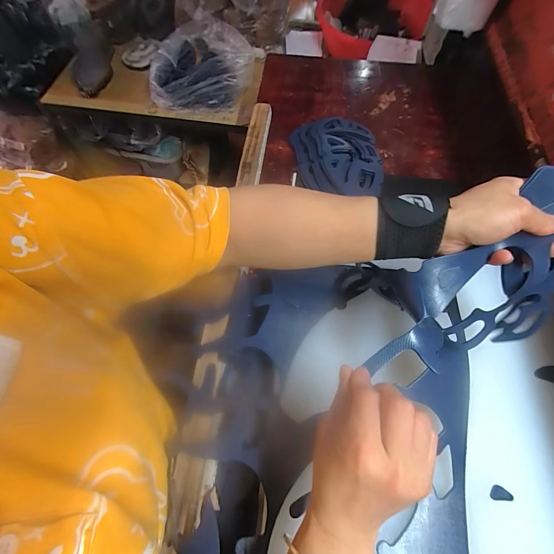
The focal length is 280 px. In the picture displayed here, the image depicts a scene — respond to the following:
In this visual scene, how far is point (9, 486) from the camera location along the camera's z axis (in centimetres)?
15.5

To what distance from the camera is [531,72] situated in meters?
0.421

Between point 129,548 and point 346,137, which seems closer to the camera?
point 129,548

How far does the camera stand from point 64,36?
3.485 feet

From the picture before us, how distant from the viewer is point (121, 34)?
101.7 centimetres

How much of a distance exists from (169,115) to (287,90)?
0.502 m

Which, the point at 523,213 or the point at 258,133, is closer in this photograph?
the point at 523,213

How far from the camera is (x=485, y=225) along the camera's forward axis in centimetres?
21.0

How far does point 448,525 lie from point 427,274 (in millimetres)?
246

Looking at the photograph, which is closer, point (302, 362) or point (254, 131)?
point (302, 362)

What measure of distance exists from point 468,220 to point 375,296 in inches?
6.44

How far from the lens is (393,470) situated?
157 millimetres

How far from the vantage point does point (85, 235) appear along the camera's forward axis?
18.5 cm

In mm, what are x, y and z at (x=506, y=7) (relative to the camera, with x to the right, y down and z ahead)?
(401, -469, 485)

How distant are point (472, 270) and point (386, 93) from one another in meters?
0.573

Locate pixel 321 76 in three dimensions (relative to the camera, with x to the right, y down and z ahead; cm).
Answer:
(10.7, -46.5, 65.7)

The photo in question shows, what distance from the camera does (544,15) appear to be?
418 millimetres

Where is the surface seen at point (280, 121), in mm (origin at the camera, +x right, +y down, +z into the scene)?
(9, -325, 594)

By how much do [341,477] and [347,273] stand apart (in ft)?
0.808

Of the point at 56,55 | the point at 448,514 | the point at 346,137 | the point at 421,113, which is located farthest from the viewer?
the point at 56,55

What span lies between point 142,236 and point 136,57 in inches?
44.77

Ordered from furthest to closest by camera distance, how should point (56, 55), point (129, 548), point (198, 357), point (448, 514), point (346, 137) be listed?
point (56, 55)
point (346, 137)
point (198, 357)
point (448, 514)
point (129, 548)

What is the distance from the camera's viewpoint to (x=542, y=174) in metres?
0.223
